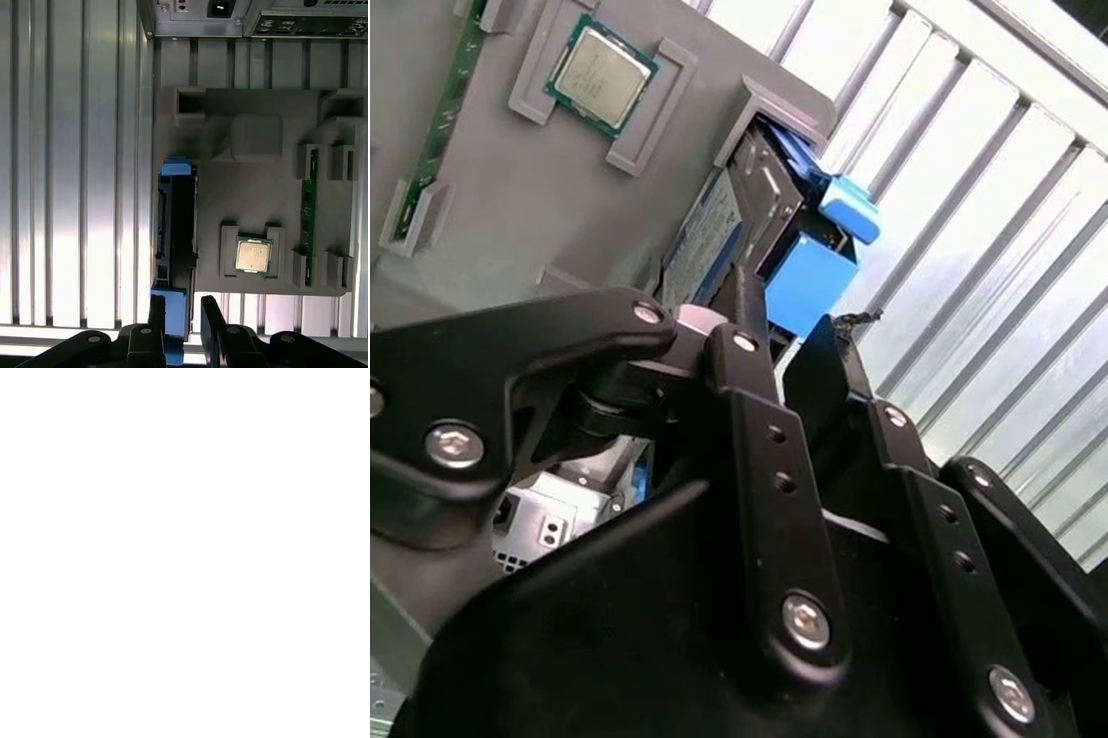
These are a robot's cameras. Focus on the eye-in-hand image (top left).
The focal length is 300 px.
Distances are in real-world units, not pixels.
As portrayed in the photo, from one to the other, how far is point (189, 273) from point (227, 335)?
0.075 metres

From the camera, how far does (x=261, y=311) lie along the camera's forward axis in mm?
337

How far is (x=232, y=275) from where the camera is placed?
32.1 centimetres

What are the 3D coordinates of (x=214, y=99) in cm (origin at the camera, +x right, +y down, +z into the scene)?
(3.2, -8.9, 32.2)

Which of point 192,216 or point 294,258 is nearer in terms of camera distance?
point 192,216

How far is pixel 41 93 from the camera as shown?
12.75 inches

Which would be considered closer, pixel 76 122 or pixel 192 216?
pixel 192 216

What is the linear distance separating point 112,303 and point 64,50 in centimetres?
28.4

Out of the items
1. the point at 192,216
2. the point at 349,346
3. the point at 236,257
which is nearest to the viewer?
the point at 192,216

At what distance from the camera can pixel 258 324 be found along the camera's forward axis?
338 mm

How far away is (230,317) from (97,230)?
6.93 inches

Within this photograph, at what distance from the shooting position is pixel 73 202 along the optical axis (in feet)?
1.080

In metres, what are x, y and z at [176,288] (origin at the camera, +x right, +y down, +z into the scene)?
(-0.004, 0.061, 0.176)

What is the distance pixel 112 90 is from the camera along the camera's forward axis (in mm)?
325

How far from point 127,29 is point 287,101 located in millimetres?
186

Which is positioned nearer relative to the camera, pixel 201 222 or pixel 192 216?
pixel 192 216

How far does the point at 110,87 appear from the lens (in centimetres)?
32.5

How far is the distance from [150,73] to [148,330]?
27.9 centimetres

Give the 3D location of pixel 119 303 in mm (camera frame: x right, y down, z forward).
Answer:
(-73, 134, 335)

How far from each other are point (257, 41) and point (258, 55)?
1.4 centimetres

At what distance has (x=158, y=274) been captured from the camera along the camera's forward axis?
178 mm

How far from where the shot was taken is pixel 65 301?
33.4cm

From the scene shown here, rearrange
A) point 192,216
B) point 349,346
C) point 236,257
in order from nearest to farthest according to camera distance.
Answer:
1. point 192,216
2. point 236,257
3. point 349,346
